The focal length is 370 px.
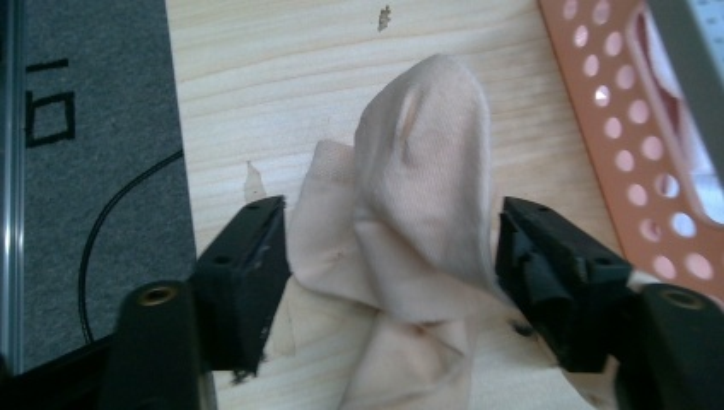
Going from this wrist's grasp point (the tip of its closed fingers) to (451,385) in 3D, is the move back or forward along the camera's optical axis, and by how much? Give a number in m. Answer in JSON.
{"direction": "forward", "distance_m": 0.029}

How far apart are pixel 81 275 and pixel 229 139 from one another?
2.722ft

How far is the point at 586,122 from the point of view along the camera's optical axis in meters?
0.17

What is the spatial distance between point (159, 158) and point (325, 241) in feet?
2.68

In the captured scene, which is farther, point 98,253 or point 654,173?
point 98,253

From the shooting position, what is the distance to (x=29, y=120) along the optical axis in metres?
0.86

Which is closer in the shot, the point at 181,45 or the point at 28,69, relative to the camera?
the point at 181,45

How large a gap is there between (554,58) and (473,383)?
0.16 metres

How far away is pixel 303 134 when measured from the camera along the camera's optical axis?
0.596 ft

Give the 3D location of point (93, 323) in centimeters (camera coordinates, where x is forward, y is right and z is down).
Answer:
(76.7, -56.2, 24.7)

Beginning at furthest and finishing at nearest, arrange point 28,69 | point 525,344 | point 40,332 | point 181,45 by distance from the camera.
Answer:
point 28,69 → point 40,332 → point 181,45 → point 525,344

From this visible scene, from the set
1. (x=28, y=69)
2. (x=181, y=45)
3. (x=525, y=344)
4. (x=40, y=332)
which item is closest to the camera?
(x=525, y=344)

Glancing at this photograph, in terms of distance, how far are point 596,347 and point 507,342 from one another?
0.10m

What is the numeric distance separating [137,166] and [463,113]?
2.986ft

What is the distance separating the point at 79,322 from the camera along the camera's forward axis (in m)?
0.77

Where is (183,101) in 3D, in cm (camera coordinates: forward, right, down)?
(18.5, -9.0, -5.2)

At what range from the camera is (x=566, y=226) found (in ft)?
0.27

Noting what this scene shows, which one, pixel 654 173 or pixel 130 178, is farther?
pixel 130 178

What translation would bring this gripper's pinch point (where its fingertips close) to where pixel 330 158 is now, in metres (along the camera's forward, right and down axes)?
(0.051, -0.024, -0.028)

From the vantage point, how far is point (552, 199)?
17.6 cm

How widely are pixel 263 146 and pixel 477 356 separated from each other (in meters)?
0.14

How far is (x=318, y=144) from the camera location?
0.557 feet

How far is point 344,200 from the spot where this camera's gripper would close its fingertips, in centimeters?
5.3

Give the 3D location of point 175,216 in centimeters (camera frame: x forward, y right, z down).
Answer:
(81.2, -41.1, 2.4)

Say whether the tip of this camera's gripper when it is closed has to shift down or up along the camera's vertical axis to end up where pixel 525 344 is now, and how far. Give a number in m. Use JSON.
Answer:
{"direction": "down", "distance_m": 0.054}

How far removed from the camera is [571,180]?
0.18 meters

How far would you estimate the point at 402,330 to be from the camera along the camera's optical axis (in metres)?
0.14
